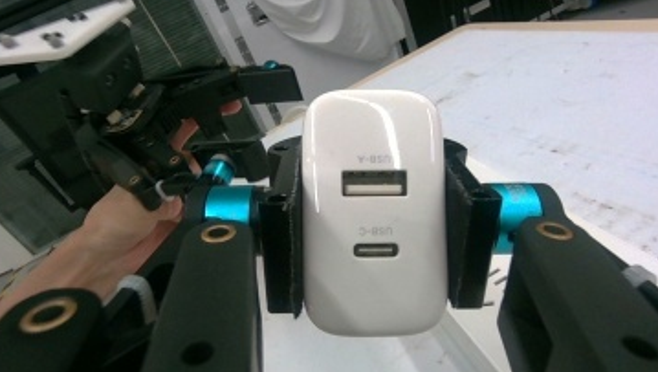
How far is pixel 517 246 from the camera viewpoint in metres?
0.076

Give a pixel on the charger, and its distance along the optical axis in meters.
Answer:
[372, 237], 0.095 meters

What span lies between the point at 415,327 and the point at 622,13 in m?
2.645

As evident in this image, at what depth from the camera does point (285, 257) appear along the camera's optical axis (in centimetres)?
8.6

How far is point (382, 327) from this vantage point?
0.094 m

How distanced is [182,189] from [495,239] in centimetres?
17.5

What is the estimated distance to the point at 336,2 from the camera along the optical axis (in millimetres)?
1665

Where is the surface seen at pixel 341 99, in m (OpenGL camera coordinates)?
(0.003, 0.021, -0.098)

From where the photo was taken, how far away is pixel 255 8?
1.738 m

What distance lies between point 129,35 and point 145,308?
232mm

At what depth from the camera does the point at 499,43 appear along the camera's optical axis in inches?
21.24

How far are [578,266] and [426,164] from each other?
0.040 meters

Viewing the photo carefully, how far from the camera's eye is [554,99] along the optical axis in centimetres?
36.4

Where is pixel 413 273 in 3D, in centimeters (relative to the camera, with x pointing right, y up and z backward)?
(2.0, -2.1, -9.5)

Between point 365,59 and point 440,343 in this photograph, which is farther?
point 365,59

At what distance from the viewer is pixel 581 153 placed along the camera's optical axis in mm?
289

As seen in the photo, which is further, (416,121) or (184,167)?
(184,167)

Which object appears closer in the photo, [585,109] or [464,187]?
[464,187]
